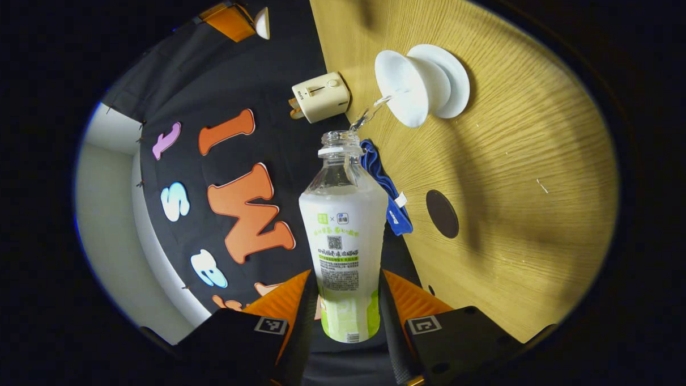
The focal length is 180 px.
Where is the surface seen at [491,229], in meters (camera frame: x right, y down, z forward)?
(0.149, 0.041, 0.133)

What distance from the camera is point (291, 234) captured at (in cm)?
59.6

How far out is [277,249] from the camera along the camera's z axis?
603mm

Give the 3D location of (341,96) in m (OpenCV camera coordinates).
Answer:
(-0.004, -0.310, 0.444)

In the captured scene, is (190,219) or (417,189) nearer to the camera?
(417,189)

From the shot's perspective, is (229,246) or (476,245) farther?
(229,246)

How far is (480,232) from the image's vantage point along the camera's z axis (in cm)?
15.5

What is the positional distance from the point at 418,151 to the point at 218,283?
0.964 m

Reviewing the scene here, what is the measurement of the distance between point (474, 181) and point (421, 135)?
10.3cm

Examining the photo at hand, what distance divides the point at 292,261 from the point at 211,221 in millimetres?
388

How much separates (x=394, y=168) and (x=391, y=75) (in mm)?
292

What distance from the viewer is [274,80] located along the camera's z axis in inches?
19.86

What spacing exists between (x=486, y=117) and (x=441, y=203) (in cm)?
17.6

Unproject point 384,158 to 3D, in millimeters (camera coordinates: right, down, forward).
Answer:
(105, -97, 439)

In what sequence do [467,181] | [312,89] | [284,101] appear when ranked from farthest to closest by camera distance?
[284,101] → [312,89] → [467,181]

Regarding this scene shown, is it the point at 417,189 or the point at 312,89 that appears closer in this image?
the point at 417,189

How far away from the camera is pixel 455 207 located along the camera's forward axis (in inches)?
7.88

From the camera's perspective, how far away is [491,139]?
96 mm

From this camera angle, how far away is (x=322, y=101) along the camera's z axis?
17.65 inches

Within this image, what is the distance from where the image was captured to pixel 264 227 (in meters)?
0.591

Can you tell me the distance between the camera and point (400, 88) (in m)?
0.119

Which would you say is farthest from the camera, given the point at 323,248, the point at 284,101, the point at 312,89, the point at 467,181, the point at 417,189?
the point at 284,101

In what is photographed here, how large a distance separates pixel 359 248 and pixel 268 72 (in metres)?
0.726
